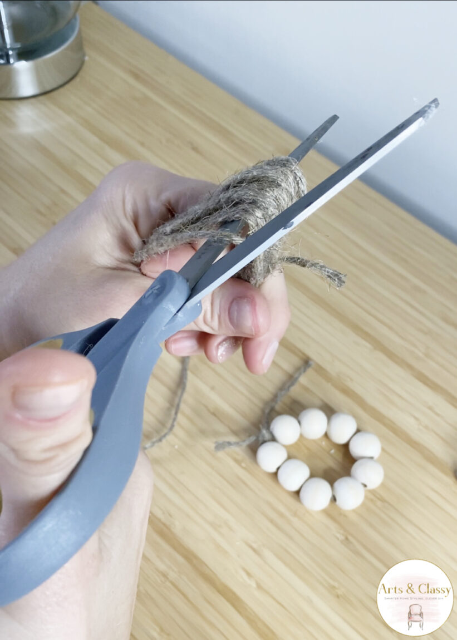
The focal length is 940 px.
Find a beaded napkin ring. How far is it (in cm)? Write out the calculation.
Pixel: (301, 471)
Edge pixels: (261, 444), (383, 477)
Size in the image = sqrt((383 - 261)^2 + (477 - 444)^2) = 126 px
Real size ≈ 6.4 cm
Distance = focal length * real size / size in the image = 940 * 6.4 / 126 = 47.7 cm
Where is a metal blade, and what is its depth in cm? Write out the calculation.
Pixel: (305, 205)
Edge pixels: (184, 305), (438, 102)
Size in the image = sqrt((438 - 184)^2 + (305 - 102)^2) = 325 px
Real size ≈ 11.8 cm
Distance = focal length * real size / size in the image = 940 * 11.8 / 325 = 34.1 cm
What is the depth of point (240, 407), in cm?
50.0
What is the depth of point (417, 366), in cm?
51.8
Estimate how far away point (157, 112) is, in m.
0.616
